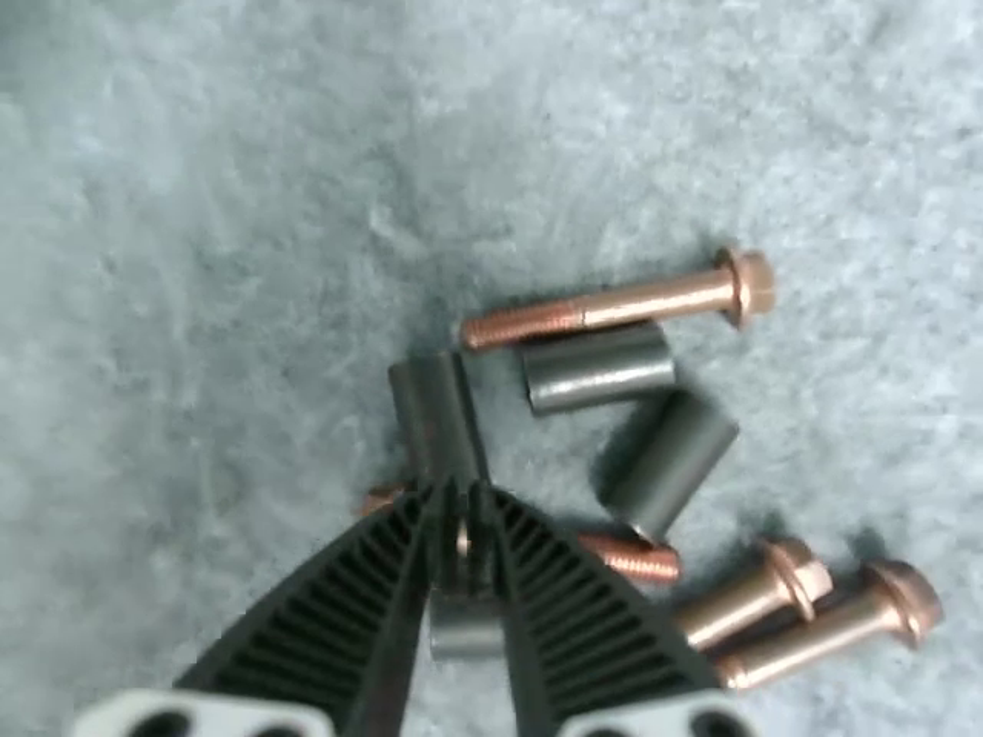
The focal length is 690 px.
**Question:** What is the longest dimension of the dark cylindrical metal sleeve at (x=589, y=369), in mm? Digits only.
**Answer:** 33

